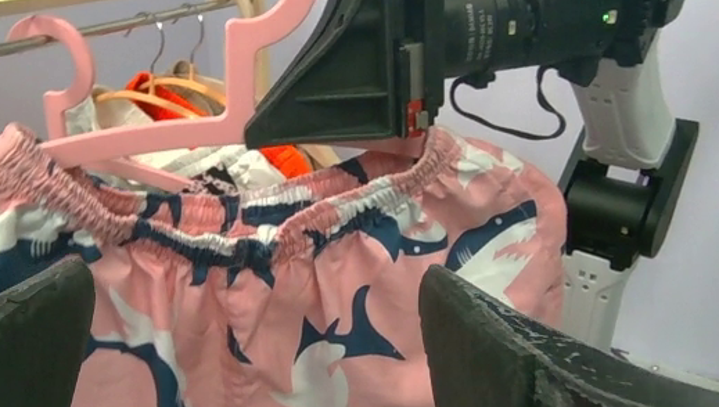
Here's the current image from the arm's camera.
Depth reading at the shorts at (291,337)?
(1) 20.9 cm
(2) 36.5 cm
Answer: (2)
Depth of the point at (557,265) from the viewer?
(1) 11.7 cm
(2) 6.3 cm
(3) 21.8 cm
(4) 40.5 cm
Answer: (4)
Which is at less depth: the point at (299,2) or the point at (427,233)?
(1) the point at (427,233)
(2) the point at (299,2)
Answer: (2)
